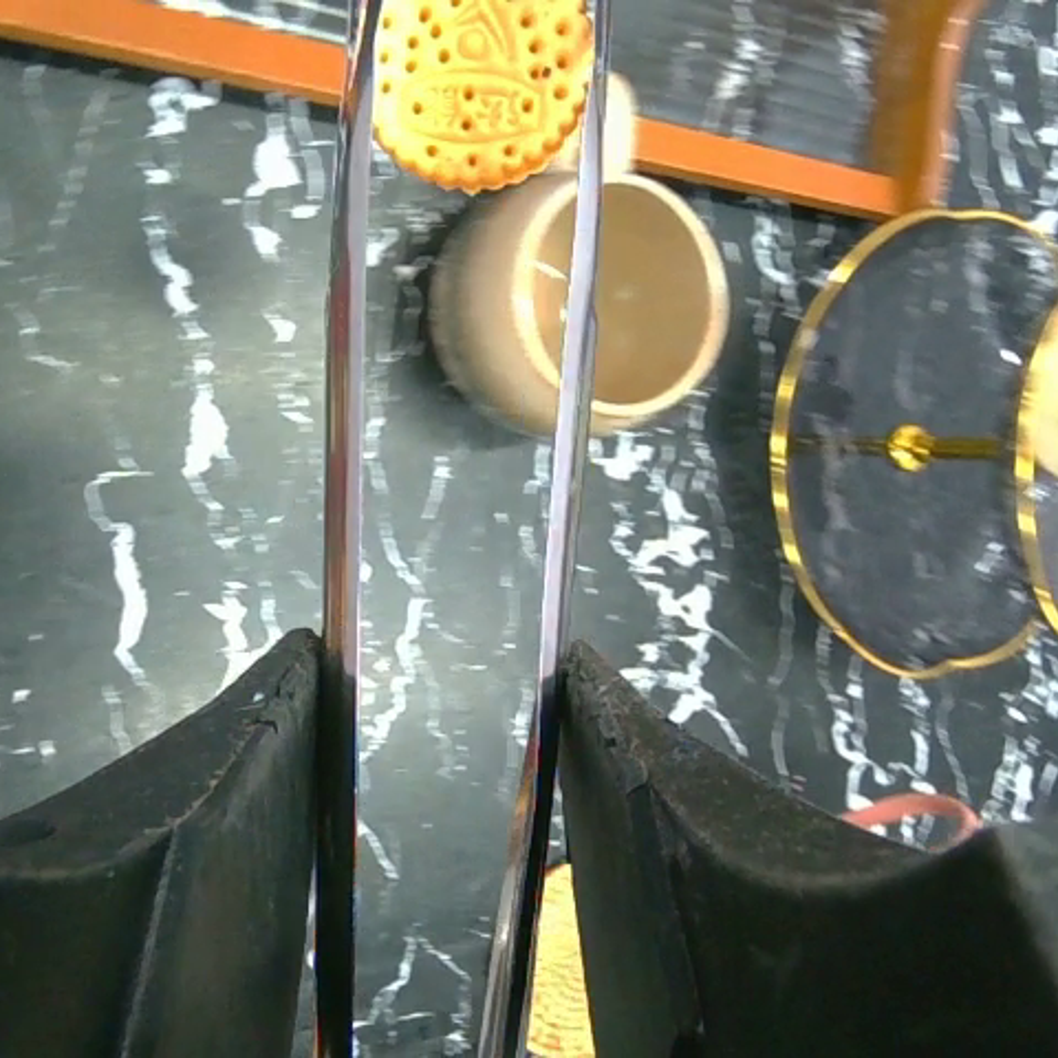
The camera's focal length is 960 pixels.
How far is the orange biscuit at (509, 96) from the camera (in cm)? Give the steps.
Actual size ~ 3.2 cm
Opposite edges: (375, 96), (587, 96)
Size in the image = 587 - 375 = 212 px
Distance from the camera = focal length * actual size / size in the image = 960 * 3.2 / 212 = 14.5 cm
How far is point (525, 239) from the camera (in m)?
0.32
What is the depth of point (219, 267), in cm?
36.6
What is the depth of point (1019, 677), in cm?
57.3
